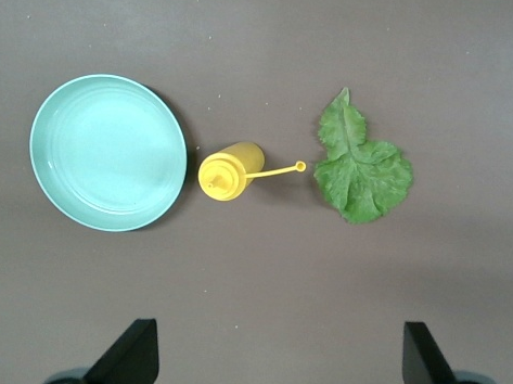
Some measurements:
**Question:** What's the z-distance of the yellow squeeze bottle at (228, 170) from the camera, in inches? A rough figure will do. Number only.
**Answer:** 16

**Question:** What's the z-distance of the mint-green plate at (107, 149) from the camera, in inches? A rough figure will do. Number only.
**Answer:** 21

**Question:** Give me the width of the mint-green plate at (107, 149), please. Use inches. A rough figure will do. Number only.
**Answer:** 8

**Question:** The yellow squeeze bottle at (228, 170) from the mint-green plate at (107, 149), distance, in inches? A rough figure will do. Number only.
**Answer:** 9

